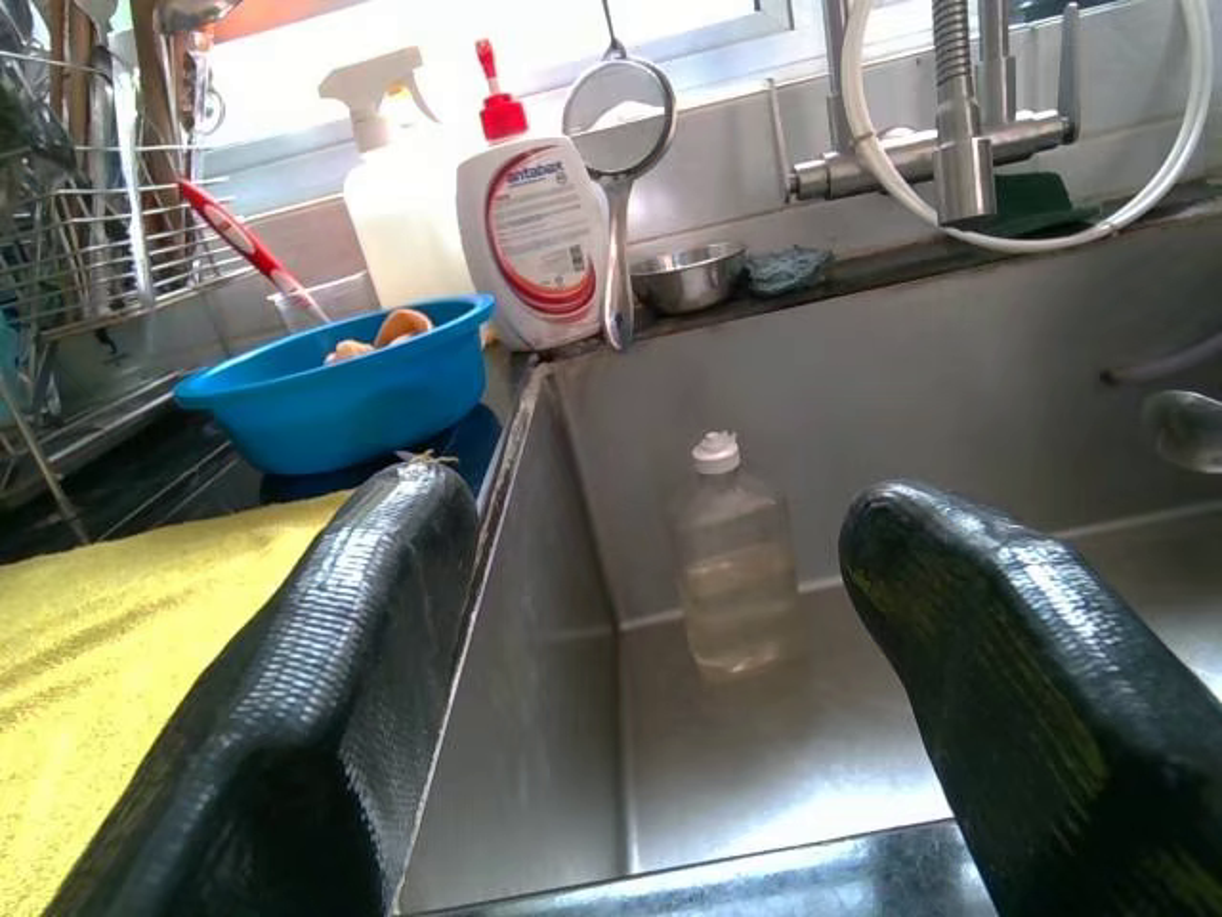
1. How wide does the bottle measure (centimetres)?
7.7
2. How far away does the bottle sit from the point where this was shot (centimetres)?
49.5
